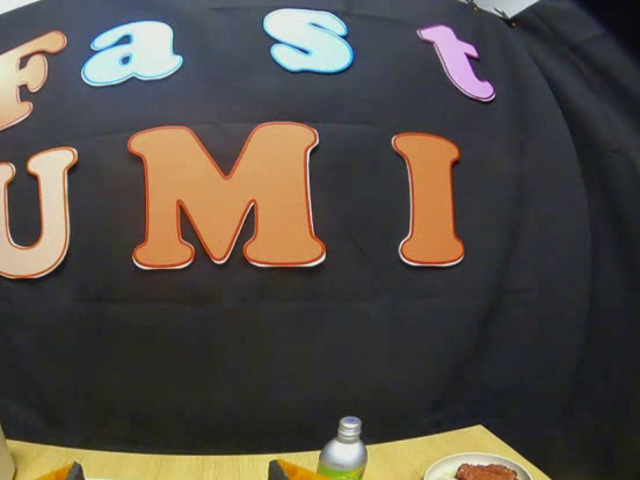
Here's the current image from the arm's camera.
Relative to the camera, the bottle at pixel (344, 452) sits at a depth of 0.377 m.
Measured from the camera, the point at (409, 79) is 0.790 m away.
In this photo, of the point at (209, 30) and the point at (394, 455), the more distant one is the point at (209, 30).
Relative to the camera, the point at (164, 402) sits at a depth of 0.651 m.
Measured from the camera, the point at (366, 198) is 0.746 m away.
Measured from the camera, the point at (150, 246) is 0.665 m away.
